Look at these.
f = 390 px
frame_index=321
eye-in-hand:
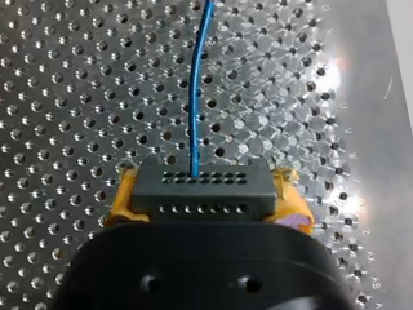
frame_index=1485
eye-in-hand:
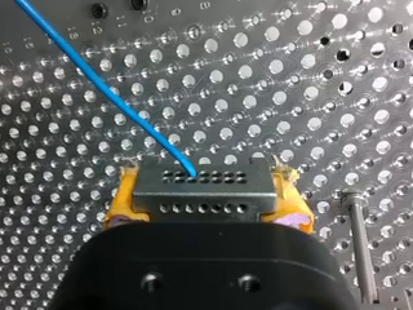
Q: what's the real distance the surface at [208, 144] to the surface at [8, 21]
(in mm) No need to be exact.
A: ~175 mm
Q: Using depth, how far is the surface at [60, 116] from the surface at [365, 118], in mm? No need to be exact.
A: ~226 mm
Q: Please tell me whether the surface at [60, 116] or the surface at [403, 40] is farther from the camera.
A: the surface at [60, 116]
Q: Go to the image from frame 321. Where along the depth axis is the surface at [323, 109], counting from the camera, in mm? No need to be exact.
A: ~318 mm
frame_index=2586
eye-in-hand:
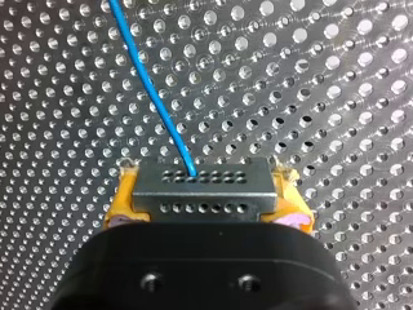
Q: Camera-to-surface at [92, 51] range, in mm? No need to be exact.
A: ~318 mm
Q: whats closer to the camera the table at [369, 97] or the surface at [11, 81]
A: the table at [369, 97]
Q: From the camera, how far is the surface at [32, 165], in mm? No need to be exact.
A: ~396 mm
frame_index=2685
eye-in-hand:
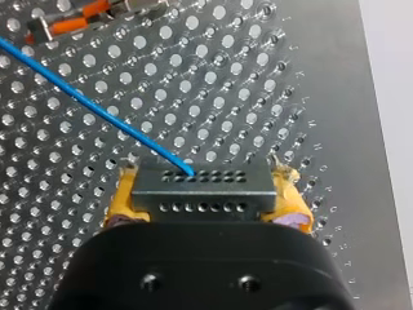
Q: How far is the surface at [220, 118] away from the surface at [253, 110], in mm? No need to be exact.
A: ~29 mm
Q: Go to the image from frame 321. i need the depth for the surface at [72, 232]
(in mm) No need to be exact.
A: ~313 mm
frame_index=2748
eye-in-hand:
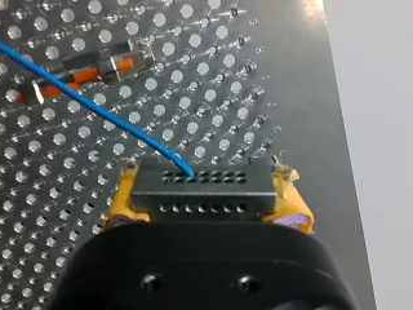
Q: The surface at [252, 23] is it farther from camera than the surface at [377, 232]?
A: no
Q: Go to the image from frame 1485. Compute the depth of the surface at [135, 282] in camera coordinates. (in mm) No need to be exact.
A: ~74 mm
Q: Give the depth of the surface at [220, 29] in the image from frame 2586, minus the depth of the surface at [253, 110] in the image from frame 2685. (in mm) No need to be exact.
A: -51 mm
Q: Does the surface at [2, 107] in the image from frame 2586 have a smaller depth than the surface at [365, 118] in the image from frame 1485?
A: no
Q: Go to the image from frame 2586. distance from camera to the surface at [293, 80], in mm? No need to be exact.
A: ~278 mm
